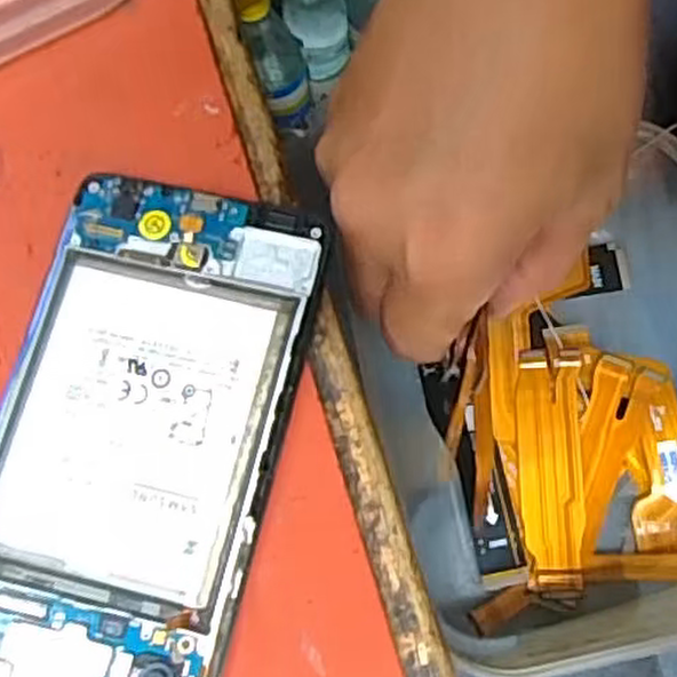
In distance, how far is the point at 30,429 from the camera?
21.1cm

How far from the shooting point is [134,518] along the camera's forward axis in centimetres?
20.4

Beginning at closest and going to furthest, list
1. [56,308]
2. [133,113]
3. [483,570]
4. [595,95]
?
[595,95], [56,308], [133,113], [483,570]

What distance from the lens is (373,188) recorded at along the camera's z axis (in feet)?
0.693

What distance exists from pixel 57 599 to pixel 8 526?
0.069 feet

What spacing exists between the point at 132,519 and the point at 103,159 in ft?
0.335

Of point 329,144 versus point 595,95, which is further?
point 329,144

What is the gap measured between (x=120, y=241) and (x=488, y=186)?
98 mm

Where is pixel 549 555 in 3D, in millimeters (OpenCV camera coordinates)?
(78, 80, 305)

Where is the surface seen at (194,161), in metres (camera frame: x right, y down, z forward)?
(-0.040, -0.050, 0.237)

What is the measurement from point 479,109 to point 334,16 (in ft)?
2.210

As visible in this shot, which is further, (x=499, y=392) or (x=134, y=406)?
(x=499, y=392)

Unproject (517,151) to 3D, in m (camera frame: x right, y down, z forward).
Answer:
(0.043, -0.045, 0.197)

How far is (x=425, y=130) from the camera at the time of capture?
20.2 cm

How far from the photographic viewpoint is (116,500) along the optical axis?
20.6cm

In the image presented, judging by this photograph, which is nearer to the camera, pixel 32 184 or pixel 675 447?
pixel 32 184

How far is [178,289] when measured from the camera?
21.7cm

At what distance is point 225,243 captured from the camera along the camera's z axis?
22.3cm

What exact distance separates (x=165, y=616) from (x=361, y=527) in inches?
2.01

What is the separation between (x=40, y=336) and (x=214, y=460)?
0.055 m

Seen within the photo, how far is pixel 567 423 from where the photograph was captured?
0.319 metres

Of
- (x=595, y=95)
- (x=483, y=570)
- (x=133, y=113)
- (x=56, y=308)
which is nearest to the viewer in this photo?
(x=595, y=95)

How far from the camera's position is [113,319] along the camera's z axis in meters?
0.216
